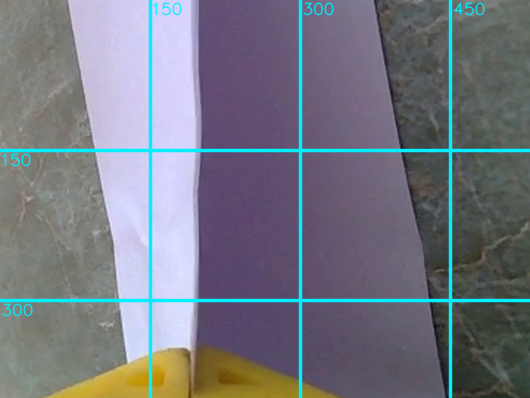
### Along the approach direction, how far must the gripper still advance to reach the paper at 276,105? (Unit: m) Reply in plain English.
Along the tool axis, the paper at 276,105 sits beyond the tool tip by 0.036 m.

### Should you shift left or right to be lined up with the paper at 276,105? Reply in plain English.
Relative to my fingers, the paper at 276,105 is on my right.

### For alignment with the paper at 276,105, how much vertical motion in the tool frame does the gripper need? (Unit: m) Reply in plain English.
In the wrist camera image, the vertical offset of the paper at 276,105 from the gripper's pointing line is 0.033 m up.

